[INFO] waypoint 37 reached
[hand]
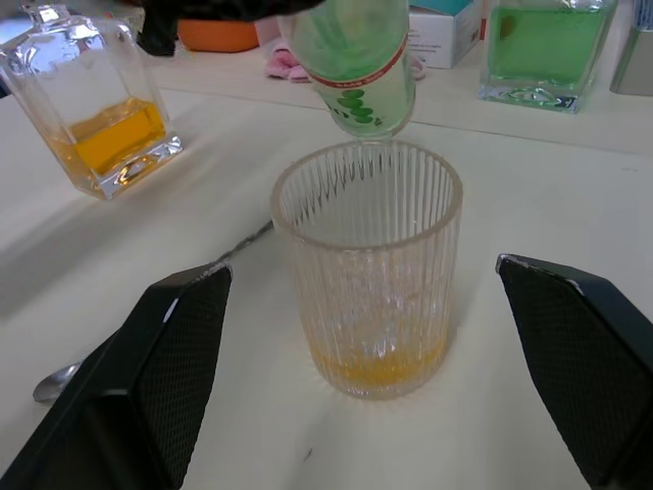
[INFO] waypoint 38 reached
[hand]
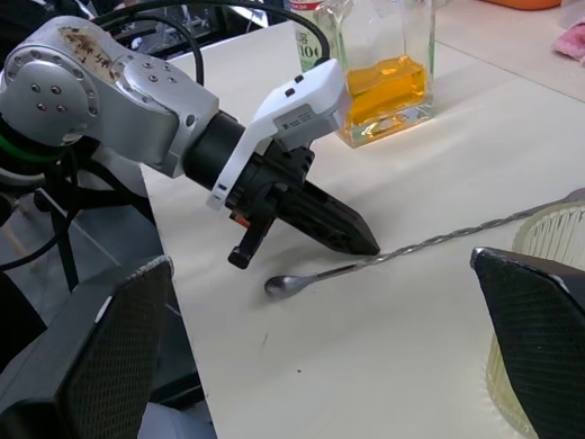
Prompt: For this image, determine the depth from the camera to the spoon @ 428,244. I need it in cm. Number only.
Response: 30.6

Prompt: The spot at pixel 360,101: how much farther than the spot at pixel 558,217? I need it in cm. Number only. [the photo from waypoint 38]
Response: 21.1

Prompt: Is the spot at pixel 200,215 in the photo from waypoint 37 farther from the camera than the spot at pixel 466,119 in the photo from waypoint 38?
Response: No.

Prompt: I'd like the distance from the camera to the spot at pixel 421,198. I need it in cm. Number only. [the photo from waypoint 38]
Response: 34.5

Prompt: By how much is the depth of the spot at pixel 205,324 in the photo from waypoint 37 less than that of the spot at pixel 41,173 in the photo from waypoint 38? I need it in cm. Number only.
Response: 22.3

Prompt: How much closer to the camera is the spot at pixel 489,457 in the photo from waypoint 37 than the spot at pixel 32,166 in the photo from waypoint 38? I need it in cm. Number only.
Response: 13.5

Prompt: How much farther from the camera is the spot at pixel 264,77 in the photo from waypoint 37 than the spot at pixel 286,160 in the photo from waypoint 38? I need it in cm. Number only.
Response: 23.6

